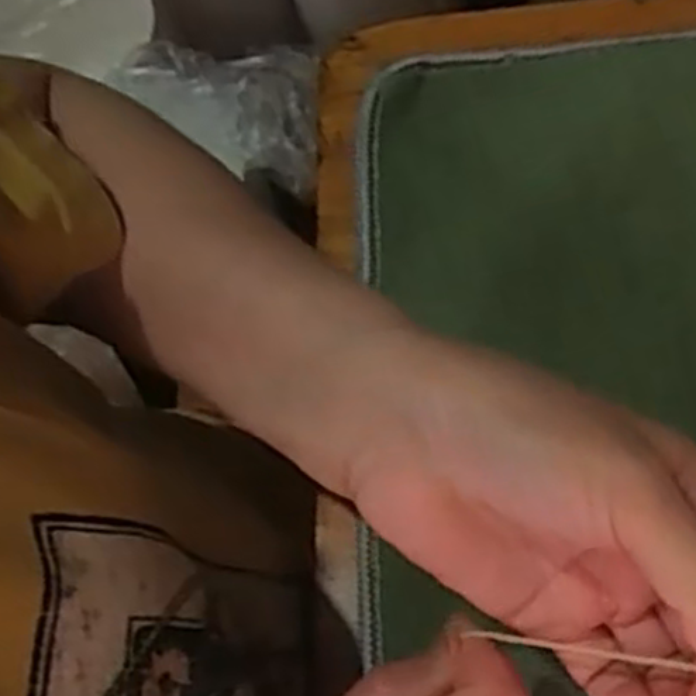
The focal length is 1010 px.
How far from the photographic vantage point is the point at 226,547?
36.8cm

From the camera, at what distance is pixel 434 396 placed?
9.96 inches

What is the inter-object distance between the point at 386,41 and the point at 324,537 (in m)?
0.25

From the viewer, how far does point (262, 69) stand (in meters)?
0.79

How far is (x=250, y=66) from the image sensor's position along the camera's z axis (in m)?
0.79

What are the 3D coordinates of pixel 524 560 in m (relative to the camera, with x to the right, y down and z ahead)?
(0.049, 0.058, 0.273)

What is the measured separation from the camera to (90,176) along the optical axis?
347mm

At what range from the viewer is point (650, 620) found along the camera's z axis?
27.9cm

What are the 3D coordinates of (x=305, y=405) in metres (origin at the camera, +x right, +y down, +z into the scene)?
(-0.011, 0.015, 0.280)

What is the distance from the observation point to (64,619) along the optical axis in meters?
0.26

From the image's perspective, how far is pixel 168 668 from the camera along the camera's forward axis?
28.9cm

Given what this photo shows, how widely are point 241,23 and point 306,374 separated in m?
0.76

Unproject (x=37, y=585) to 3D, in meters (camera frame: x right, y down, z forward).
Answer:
(-0.074, 0.058, 0.261)

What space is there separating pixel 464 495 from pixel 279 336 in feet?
0.24

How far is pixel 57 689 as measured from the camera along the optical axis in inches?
10.28

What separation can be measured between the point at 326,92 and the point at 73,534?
301 mm
